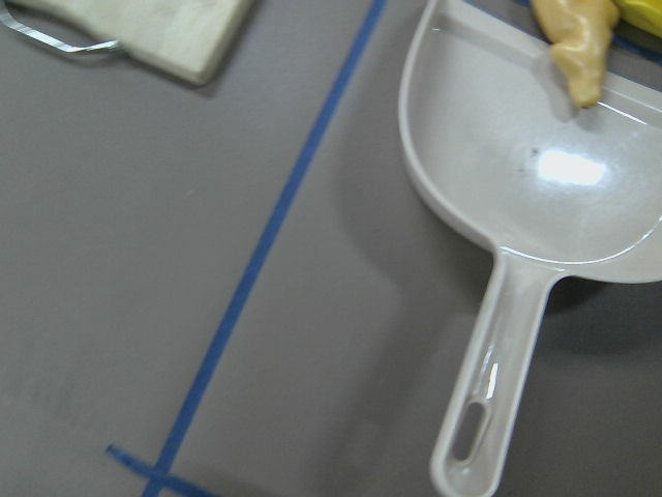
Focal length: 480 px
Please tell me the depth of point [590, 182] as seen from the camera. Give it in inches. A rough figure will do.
13 in
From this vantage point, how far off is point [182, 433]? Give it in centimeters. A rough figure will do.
31 cm
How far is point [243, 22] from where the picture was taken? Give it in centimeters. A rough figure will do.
35 cm
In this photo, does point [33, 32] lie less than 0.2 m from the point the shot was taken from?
nope
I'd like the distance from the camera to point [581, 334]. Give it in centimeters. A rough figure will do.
32 cm
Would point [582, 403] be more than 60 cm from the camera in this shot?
nope
